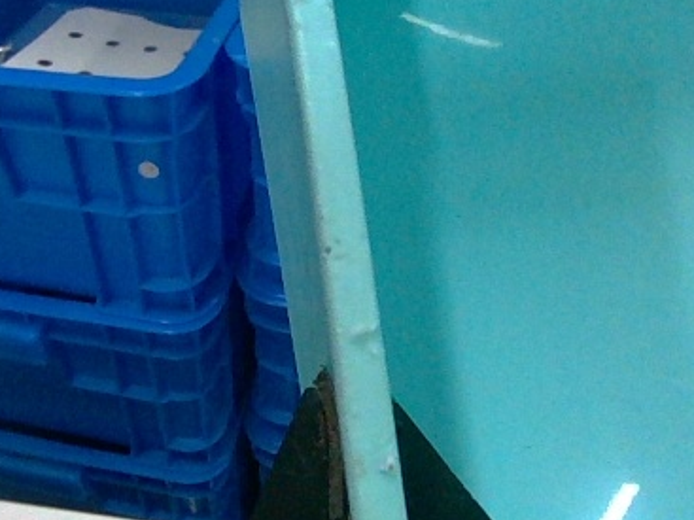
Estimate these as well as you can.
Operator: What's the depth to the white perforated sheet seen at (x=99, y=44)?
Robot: The white perforated sheet seen at (x=99, y=44) sits about 75.4 cm away.
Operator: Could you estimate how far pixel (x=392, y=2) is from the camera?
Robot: That's 17.9 cm.
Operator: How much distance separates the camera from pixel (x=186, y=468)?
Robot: 58.5 cm or so.
